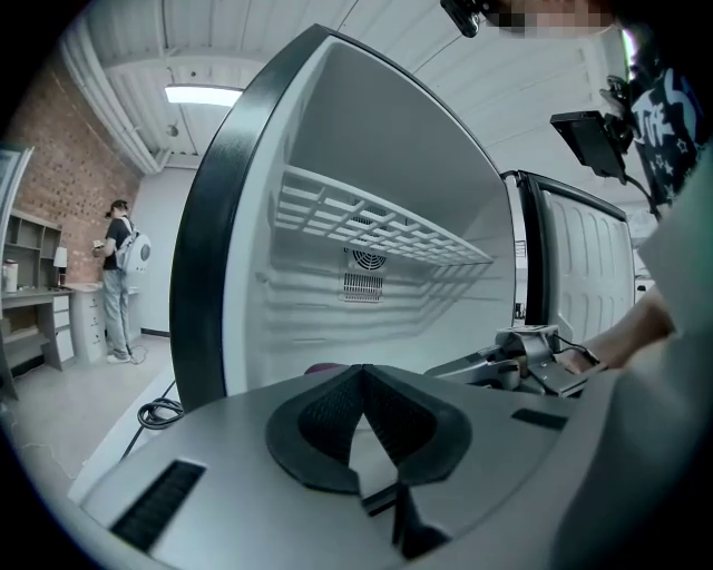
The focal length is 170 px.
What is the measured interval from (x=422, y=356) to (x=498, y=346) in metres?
0.242

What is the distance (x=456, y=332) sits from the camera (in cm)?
32.6

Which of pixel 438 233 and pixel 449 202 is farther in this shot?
pixel 449 202

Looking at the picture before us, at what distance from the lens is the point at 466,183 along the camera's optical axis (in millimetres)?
262

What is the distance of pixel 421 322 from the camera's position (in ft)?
1.317

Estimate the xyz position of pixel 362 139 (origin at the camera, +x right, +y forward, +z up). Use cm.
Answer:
(0.6, 19.3, 20.2)

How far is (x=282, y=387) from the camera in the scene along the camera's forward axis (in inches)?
2.94

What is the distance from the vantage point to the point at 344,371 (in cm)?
9.8

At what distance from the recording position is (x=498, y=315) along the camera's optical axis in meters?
0.255

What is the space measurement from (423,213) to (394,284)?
0.195 meters

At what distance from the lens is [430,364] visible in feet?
1.193

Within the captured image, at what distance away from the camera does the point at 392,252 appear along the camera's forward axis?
11.63 inches

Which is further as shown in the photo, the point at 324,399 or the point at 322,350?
the point at 322,350

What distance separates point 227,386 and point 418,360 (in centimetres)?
42.3

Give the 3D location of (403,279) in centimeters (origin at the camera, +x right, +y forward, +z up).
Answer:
(10.4, 37.6, 0.9)

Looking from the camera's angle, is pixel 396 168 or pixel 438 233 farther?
pixel 396 168

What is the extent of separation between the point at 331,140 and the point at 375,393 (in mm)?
288
